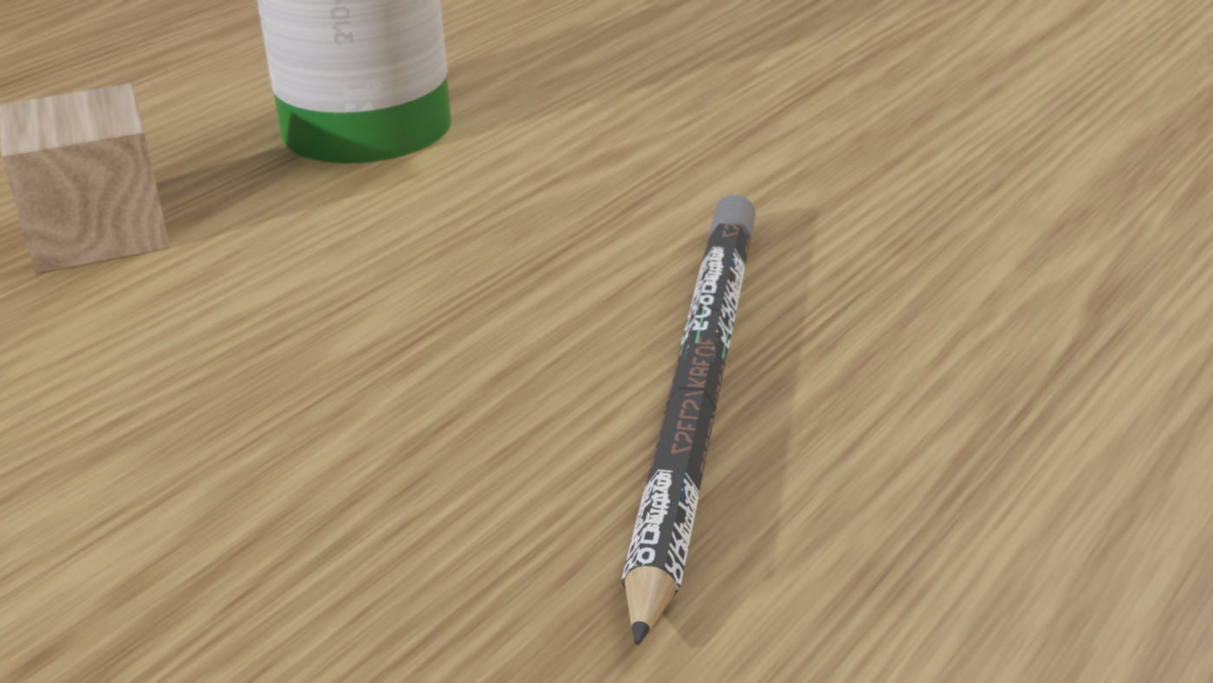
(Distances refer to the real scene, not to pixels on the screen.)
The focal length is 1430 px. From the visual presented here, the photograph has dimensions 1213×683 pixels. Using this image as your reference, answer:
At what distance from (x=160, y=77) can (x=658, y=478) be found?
0.858 ft

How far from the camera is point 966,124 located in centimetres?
39.4

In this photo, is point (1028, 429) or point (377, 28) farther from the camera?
point (377, 28)

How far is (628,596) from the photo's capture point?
0.23 meters

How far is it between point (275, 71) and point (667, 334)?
0.470ft

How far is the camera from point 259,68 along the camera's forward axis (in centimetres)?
44.5

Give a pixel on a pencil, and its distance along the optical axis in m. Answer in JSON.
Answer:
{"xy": [687, 421], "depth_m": 0.266}

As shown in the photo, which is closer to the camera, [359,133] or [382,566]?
[382,566]

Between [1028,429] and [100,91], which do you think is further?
[100,91]

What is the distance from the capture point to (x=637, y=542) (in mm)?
241

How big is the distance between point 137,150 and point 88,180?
1.3 cm

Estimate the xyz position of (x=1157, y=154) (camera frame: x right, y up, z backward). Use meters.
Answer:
(0.144, 0.049, -0.375)

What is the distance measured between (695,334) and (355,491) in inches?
2.97

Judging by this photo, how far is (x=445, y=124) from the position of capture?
0.40m

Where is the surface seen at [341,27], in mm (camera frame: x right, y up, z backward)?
(-67, 80, -365)

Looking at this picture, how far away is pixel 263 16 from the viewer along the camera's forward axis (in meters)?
0.38

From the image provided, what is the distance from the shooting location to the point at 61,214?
334 mm

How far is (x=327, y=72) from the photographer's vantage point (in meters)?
0.37
